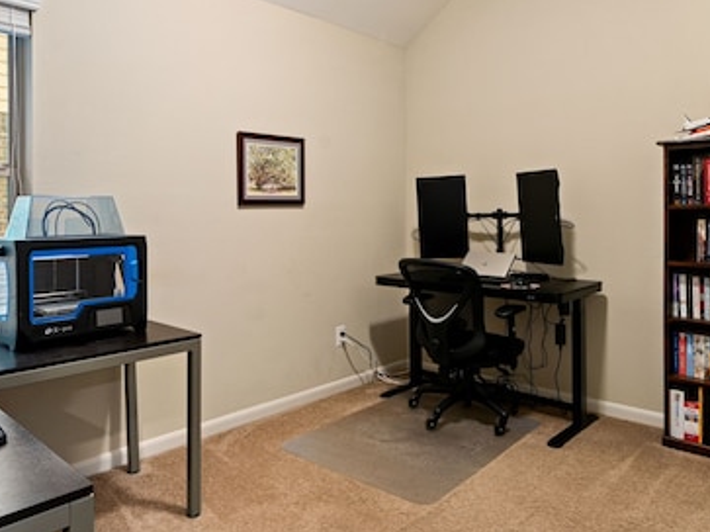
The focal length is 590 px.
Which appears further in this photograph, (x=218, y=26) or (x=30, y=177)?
(x=218, y=26)

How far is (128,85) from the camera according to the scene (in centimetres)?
277

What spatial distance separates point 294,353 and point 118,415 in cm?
115

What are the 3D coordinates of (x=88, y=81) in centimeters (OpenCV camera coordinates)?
(-122, -85, 264)

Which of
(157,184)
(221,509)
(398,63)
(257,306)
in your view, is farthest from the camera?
(398,63)

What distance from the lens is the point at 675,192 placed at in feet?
9.87

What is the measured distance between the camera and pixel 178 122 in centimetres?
299

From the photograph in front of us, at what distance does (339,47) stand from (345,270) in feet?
4.87

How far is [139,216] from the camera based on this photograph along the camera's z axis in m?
2.87

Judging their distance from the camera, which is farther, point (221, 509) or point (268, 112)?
point (268, 112)

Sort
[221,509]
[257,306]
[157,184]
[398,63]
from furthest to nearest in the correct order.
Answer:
[398,63] → [257,306] → [157,184] → [221,509]

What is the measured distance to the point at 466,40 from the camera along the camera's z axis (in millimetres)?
3961

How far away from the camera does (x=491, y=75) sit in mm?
3857

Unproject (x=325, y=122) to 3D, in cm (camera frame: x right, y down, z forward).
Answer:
(-19, -94, 378)

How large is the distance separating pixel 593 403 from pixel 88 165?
3073 mm

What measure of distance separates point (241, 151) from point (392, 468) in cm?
183

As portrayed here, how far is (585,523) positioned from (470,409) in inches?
50.6

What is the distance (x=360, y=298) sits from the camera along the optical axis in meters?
4.14

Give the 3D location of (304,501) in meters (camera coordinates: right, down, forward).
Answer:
(-0.22, 0.98, 2.56)

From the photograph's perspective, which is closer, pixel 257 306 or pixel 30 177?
pixel 30 177

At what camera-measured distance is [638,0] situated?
3.23 meters

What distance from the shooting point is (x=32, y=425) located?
101 inches

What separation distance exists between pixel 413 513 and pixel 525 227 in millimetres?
1757
